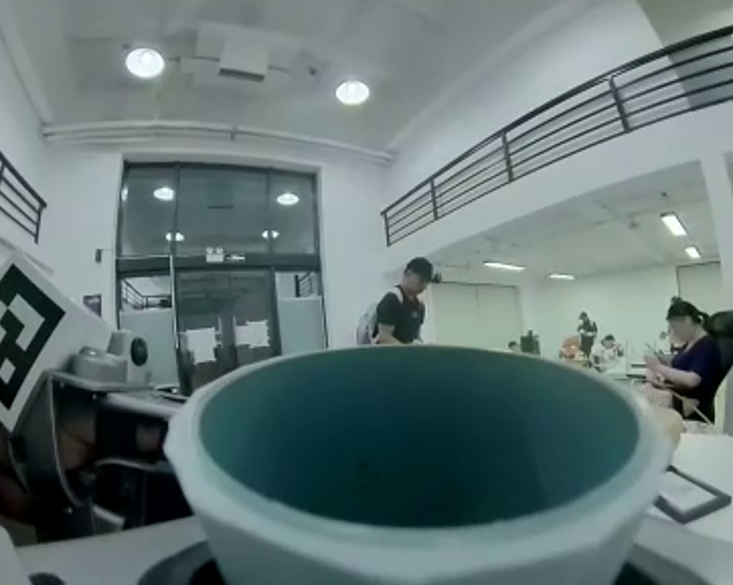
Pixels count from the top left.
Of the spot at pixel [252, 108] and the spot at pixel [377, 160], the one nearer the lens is the spot at pixel [252, 108].
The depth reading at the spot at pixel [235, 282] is 5.40 metres.
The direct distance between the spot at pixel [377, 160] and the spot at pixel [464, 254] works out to 2.93 metres.
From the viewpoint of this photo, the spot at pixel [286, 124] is 5.46 metres away.
